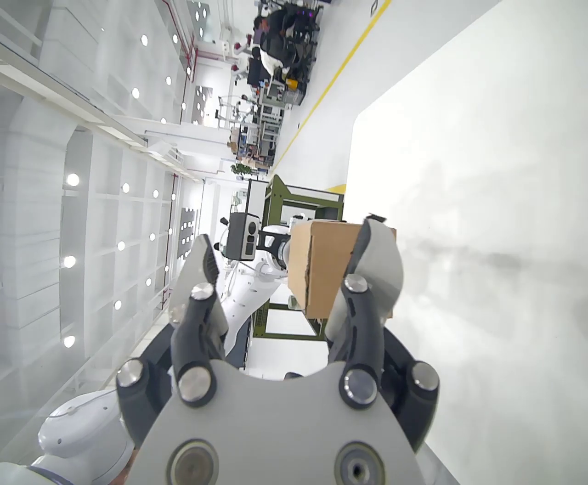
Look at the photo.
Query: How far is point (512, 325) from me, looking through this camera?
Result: It's roughly 207 mm from the lens.
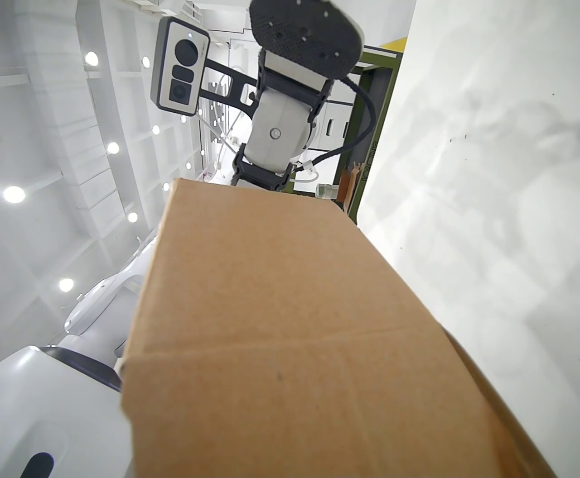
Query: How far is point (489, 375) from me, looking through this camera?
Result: It's roughly 195 mm from the lens.
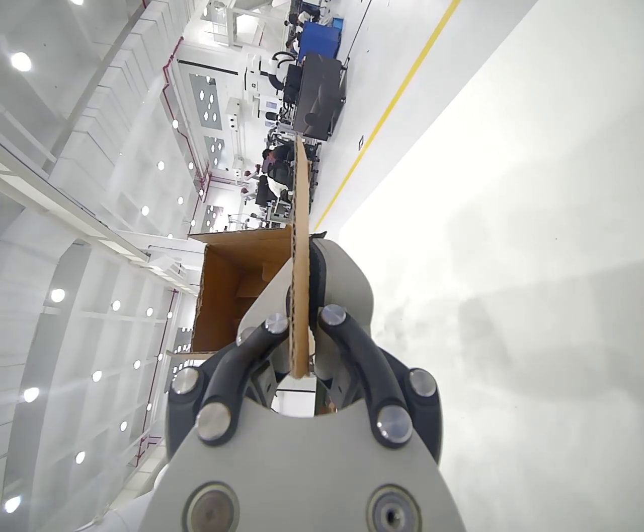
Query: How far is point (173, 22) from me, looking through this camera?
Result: It's roughly 4516 mm from the lens.
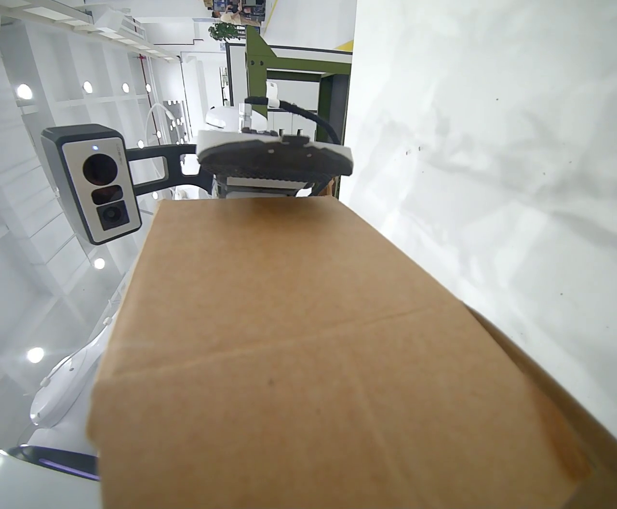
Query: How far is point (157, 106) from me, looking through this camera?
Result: It's roughly 5472 mm from the lens.
